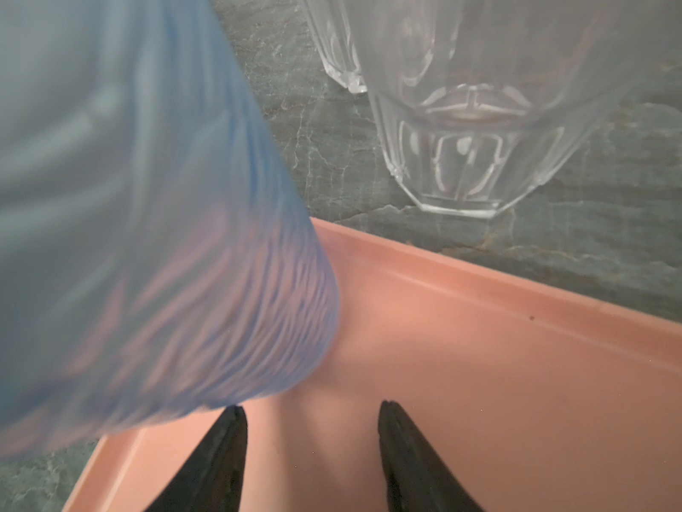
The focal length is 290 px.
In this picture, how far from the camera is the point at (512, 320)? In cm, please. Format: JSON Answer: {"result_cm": 10.5}
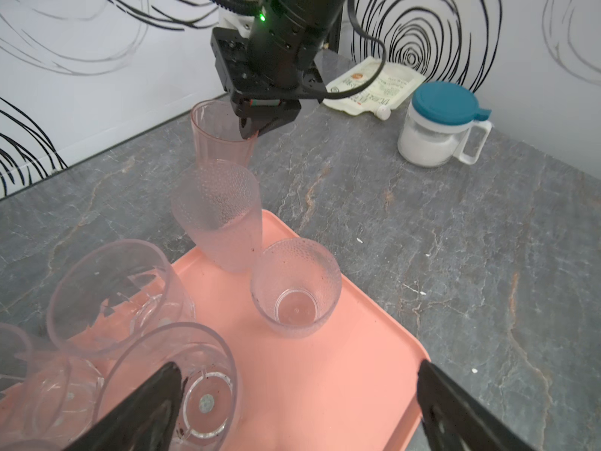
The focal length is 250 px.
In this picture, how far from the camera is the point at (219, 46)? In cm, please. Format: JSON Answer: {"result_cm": 21.9}
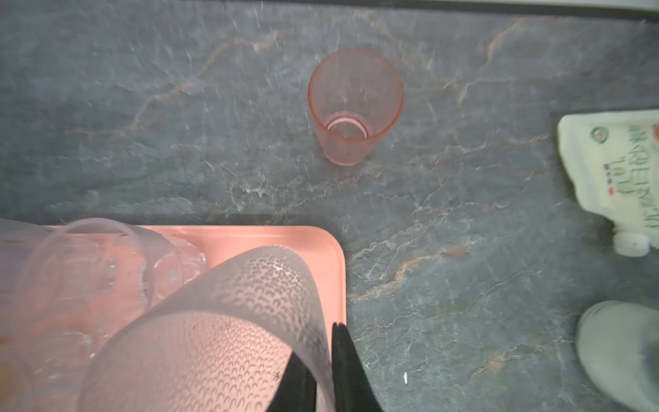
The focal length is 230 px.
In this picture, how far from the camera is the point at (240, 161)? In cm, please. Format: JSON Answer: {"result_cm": 25.1}
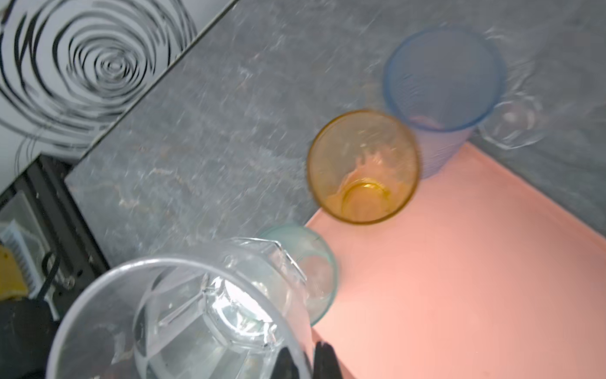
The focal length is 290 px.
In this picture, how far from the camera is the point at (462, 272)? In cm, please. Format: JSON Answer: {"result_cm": 30.4}
